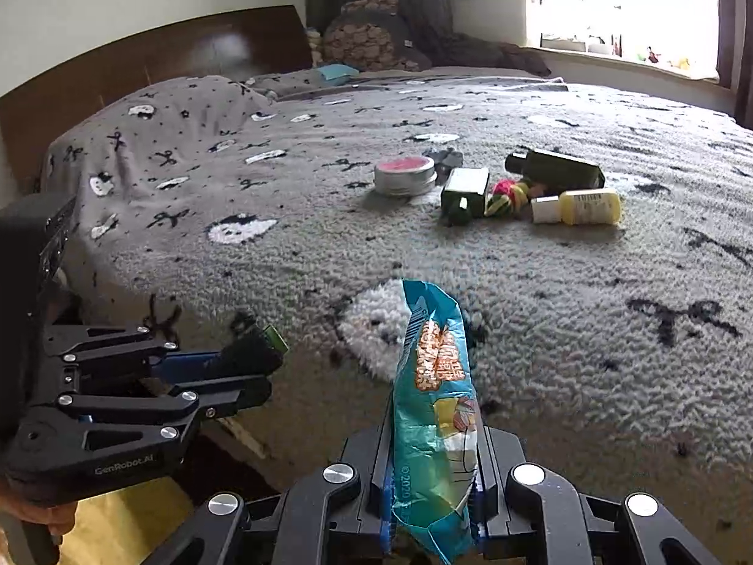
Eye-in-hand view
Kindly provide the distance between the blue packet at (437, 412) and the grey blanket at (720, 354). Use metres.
approx. 0.198 m
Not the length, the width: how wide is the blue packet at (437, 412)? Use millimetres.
approx. 20 mm
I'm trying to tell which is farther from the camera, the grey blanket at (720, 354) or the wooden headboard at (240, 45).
the wooden headboard
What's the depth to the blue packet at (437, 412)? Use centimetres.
approx. 9.1 cm
